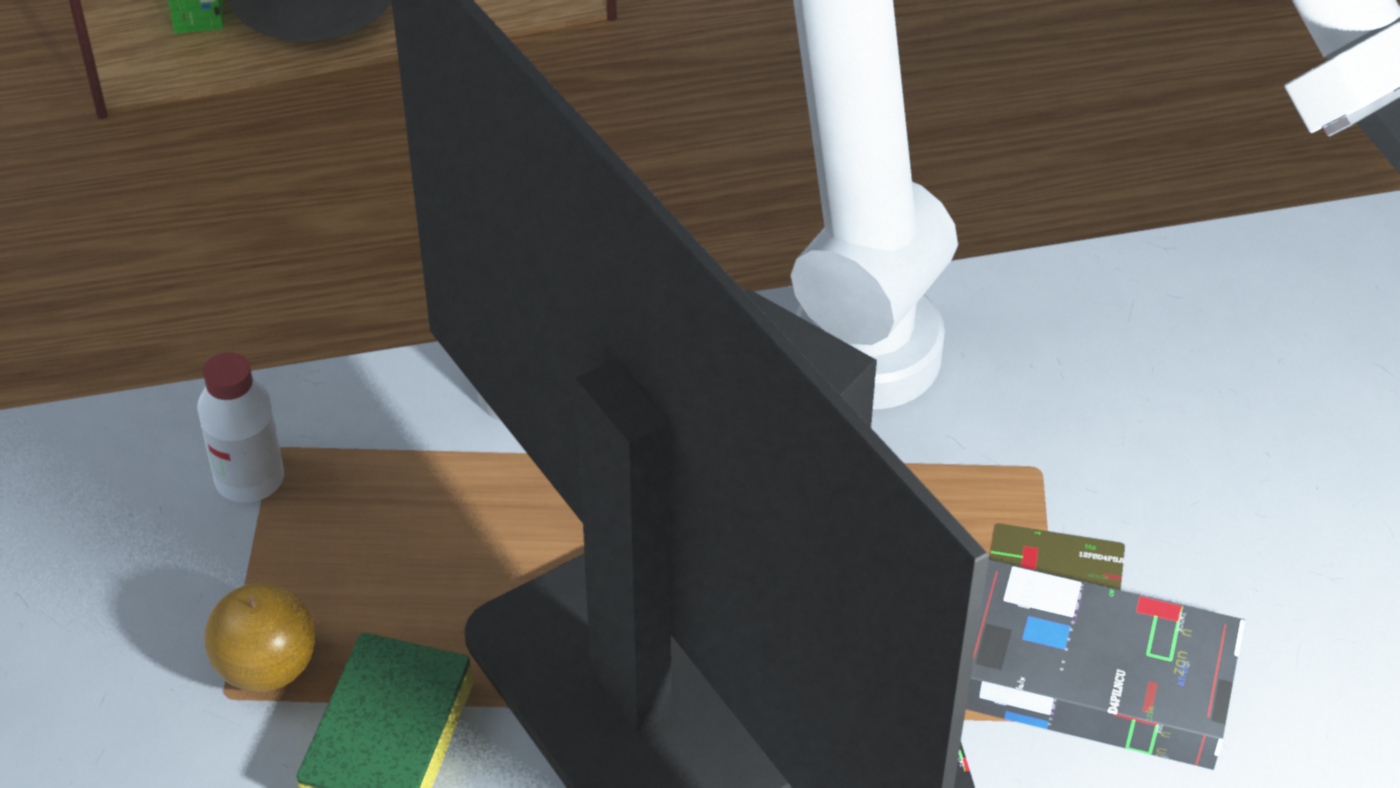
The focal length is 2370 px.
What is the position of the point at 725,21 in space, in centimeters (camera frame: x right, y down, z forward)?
(3.4, -49.7, 316.5)

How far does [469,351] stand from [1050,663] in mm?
414

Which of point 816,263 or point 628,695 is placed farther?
point 816,263

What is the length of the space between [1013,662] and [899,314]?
25.1 centimetres

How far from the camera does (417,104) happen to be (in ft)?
4.592

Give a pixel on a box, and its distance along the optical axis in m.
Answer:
[1104, 664], 1.455 m

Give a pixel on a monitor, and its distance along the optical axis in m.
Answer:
(673, 469), 1.286 m

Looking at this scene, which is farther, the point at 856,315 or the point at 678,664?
the point at 856,315

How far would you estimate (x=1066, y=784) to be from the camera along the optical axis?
1438 mm

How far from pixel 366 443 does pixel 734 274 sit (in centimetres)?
127.0

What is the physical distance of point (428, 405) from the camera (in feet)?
5.387

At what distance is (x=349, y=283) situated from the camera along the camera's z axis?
111.57 inches

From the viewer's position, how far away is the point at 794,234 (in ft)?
9.492

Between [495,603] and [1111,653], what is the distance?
38.8cm

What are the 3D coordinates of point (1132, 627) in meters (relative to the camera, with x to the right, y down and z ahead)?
(0.268, 0.145, 1.473)

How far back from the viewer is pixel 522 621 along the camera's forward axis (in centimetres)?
150.5

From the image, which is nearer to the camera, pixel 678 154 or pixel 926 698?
pixel 926 698

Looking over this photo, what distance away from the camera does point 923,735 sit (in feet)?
3.753

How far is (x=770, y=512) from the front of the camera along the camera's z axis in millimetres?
1193
